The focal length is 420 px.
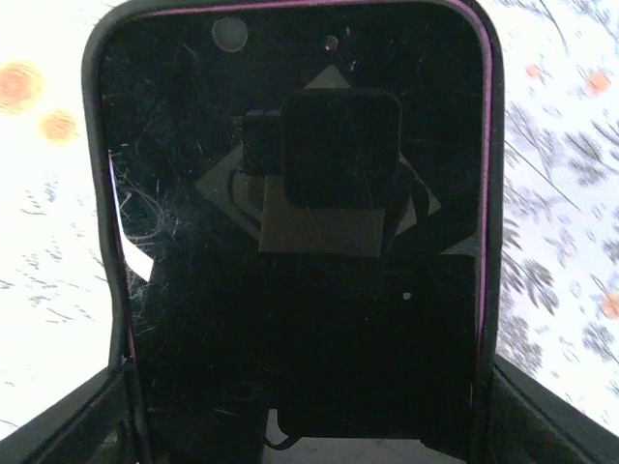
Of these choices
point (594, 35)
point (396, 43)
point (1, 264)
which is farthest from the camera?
point (594, 35)

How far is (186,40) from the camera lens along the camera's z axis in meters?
0.08

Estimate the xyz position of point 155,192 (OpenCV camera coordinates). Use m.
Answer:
(-0.031, -0.008, 0.082)

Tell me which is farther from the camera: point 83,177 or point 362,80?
point 83,177

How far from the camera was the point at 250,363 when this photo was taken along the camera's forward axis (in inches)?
3.39

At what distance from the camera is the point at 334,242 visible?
0.276 ft

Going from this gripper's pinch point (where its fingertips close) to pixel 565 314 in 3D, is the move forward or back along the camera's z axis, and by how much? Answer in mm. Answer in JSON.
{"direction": "forward", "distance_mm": 146}

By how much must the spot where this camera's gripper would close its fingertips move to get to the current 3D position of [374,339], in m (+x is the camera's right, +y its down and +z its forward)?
(0.013, -0.012, -0.009)

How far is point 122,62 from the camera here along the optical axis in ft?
0.25

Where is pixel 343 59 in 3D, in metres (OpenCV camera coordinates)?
(0.006, -0.032, 0.078)

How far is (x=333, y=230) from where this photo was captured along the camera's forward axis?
84 mm

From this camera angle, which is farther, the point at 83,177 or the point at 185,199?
the point at 83,177

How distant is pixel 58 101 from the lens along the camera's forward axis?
0.856 ft

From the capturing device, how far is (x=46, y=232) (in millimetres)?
247

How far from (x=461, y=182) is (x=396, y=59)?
0.03m

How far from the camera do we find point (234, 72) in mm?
78

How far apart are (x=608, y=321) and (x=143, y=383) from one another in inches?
10.24

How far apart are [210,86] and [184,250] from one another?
1.28 inches

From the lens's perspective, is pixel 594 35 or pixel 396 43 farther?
pixel 594 35

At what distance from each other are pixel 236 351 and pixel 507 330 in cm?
20.3

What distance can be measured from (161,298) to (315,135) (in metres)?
0.04

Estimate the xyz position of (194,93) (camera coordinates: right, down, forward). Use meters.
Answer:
(-0.022, -0.026, 0.079)

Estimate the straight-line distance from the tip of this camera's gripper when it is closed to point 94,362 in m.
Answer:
0.19

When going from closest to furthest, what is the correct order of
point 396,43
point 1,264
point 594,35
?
point 396,43 < point 1,264 < point 594,35

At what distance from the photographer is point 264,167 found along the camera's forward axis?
0.08m

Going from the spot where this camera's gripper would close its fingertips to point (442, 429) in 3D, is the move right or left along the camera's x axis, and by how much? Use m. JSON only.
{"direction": "right", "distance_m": 0.028}

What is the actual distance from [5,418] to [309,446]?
229 mm
